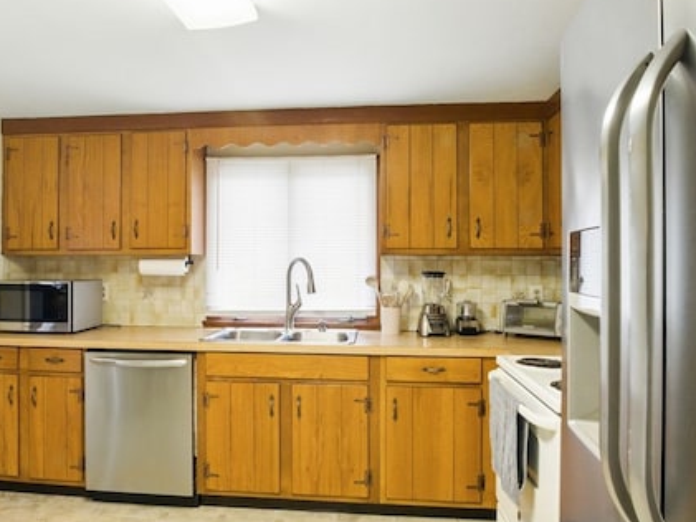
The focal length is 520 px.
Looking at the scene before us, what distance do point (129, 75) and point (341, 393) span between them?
6.58 feet

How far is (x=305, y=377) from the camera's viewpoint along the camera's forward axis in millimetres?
2810

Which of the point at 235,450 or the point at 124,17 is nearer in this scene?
the point at 124,17

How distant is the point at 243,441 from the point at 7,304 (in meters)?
1.72

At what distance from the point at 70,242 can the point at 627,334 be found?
342 centimetres

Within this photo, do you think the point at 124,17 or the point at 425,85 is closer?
the point at 124,17

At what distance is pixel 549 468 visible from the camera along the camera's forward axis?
163cm

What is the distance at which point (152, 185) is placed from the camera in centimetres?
327

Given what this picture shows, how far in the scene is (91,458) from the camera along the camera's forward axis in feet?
9.28

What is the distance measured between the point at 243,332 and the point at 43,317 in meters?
1.23

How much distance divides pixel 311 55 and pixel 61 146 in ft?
6.29

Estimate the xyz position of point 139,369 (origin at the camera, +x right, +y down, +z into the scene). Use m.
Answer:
(-1.16, 0.60, 2.80)

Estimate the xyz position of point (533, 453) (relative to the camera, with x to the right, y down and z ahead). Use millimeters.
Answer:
(613, 647, 1799)

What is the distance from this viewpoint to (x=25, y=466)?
9.45ft

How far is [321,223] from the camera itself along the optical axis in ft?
11.6

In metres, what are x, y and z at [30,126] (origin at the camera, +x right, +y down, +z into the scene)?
(-2.10, -0.89, 3.29)

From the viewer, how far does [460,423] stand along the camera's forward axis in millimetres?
2759

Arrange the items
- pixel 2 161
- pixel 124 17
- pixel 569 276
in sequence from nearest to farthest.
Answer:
pixel 569 276
pixel 124 17
pixel 2 161

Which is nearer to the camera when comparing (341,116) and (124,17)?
(124,17)

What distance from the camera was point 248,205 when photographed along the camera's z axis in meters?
3.54

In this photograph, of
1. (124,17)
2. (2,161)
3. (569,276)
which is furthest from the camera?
(2,161)

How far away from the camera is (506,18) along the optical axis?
2.17 metres

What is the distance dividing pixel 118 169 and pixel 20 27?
127cm
